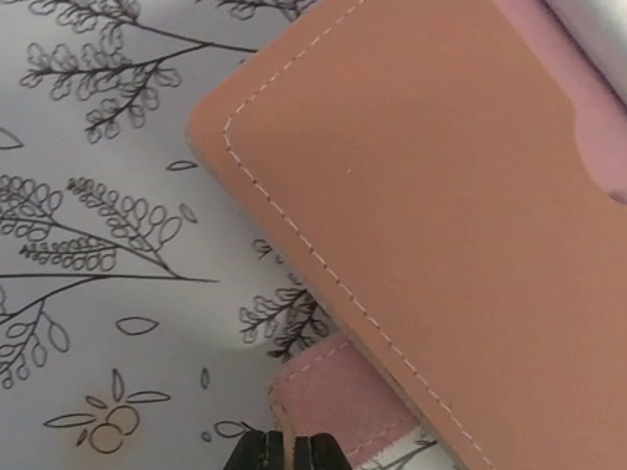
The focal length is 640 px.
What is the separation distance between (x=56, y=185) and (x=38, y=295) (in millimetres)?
18

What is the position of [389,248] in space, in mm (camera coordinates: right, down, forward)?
(11, 2, 92)

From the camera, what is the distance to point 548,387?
0.10 meters

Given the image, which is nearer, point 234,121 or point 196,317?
point 234,121

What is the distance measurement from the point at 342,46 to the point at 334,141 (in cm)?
1.5

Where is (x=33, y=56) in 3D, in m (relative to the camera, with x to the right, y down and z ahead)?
(-0.045, -0.029, 0.099)

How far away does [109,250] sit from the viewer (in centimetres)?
10.2

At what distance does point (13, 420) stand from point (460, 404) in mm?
69

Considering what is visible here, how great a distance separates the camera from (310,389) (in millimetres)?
98

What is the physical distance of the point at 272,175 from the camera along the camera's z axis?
86 millimetres

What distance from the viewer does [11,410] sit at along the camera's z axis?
9.7cm

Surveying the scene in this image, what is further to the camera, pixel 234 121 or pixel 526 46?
pixel 526 46

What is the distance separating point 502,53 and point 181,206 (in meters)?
0.06

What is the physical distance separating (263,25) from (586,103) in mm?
58

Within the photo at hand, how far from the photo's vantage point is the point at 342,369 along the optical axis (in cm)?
9.9

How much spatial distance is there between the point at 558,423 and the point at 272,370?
47mm

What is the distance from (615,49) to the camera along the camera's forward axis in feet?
0.38

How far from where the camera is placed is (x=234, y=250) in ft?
0.35

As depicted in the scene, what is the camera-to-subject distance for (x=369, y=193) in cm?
9.2

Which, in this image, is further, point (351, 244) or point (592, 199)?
point (592, 199)

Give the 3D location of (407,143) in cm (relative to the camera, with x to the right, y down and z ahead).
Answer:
(1.4, -1.4, 9.5)
